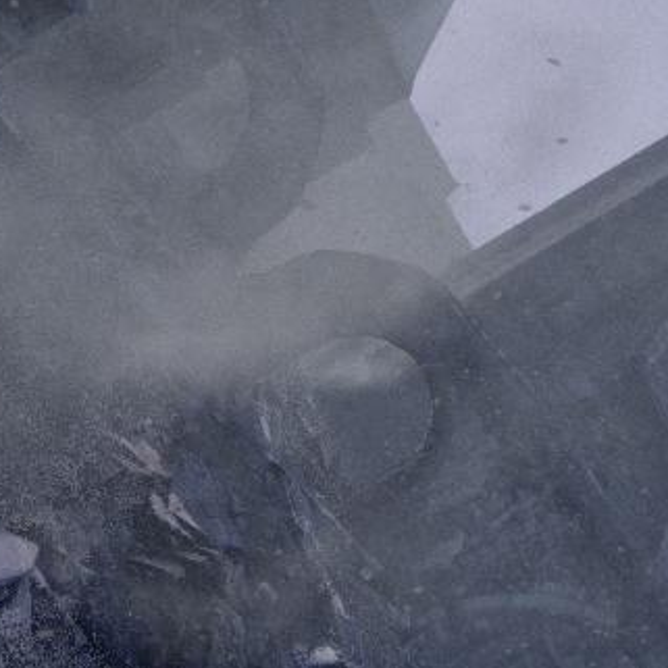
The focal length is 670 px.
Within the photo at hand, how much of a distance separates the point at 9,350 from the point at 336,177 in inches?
1325

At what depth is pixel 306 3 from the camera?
2052cm

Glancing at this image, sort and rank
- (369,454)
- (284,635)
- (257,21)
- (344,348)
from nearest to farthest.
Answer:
(284,635) < (257,21) < (369,454) < (344,348)

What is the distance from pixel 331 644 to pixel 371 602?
3.34m

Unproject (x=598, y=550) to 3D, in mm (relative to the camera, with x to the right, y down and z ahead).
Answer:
(4624, 3683, 12242)

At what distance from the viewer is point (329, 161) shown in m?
23.1

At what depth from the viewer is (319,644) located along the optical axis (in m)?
8.06

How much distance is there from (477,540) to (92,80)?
9.70 meters

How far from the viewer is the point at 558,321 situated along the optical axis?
58.7 ft

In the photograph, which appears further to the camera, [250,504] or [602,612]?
[602,612]

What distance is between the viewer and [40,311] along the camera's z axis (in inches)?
250

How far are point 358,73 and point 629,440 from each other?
45.8 feet

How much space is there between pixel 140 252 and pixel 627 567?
9892 millimetres

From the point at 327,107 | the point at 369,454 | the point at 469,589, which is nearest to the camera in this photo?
the point at 469,589

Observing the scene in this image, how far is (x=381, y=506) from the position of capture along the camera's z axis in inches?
471

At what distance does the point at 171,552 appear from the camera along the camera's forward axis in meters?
5.45

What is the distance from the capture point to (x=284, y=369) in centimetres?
1466

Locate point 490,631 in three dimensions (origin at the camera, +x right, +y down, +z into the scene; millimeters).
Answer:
(2758, 5142, 12556)

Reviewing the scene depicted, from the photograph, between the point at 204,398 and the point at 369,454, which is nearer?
the point at 204,398

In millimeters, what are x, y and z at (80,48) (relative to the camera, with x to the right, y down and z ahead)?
(-3436, -3880, 8576)

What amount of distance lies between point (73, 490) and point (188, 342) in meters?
4.14

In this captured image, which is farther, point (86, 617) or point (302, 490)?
point (302, 490)

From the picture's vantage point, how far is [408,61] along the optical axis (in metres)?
22.5
